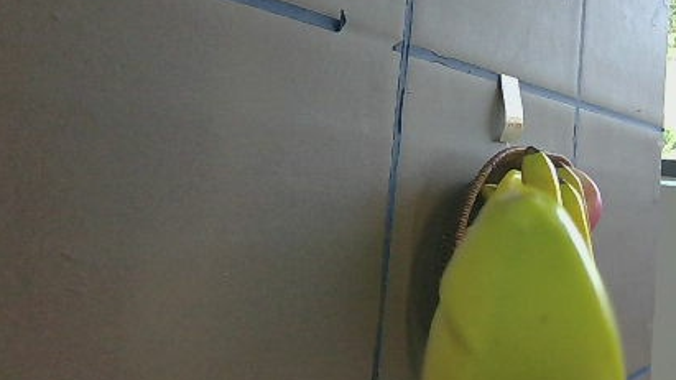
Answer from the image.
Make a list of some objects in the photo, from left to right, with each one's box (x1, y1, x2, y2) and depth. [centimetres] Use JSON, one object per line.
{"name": "brown wicker basket", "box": [454, 146, 572, 248], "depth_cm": 73.1}
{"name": "small white block", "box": [498, 74, 525, 143], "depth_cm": 82.8}
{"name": "red apple", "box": [574, 168, 604, 230], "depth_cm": 81.8}

